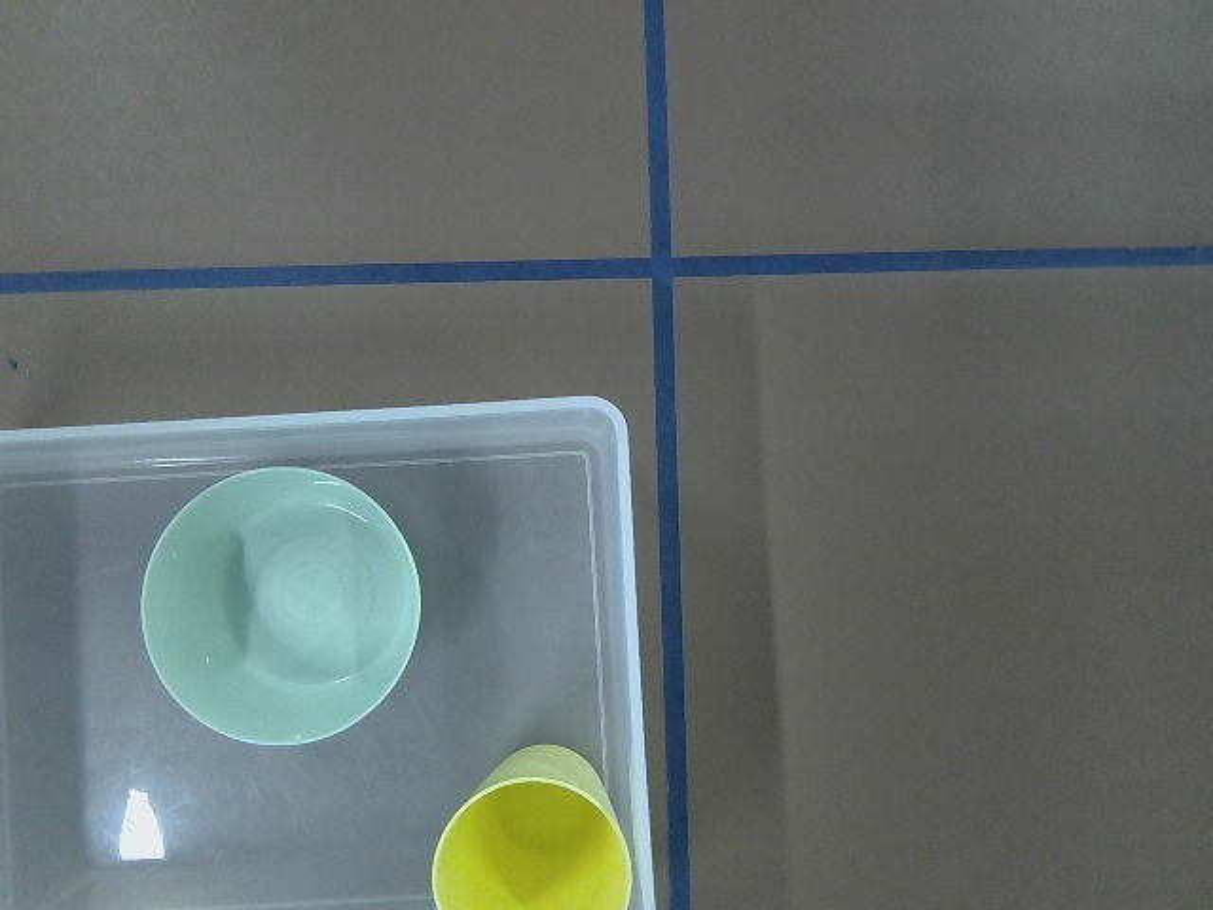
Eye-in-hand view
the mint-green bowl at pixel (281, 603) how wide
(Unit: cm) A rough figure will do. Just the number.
12
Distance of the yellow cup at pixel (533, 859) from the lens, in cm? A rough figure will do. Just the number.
41
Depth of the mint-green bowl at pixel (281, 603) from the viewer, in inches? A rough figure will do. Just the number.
17
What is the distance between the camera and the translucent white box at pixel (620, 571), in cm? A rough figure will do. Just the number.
34
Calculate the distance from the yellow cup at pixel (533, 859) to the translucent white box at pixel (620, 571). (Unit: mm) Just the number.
164
